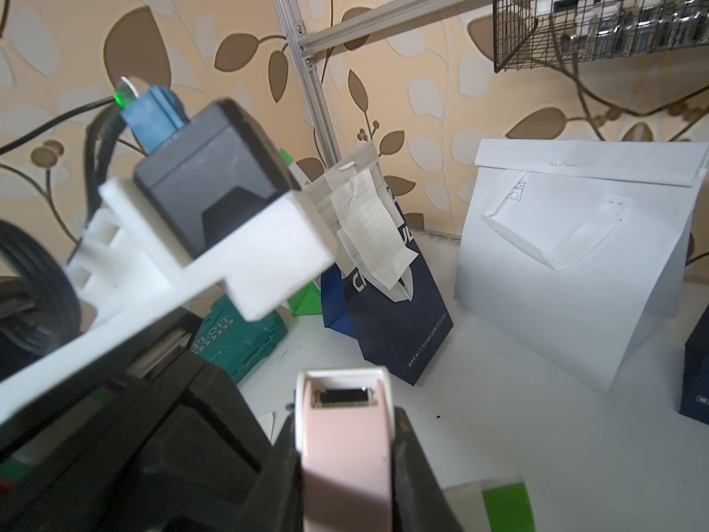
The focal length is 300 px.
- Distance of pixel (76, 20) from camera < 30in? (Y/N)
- Y.
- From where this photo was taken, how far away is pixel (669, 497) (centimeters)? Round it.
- Approx. 30cm.
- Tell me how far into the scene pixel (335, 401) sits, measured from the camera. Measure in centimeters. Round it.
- Approx. 8cm.
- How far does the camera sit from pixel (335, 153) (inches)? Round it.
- Approx. 31in.
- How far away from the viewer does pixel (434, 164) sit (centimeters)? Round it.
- Approx. 64cm.
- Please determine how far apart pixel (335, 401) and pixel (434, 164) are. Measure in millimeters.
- Approx. 626mm.
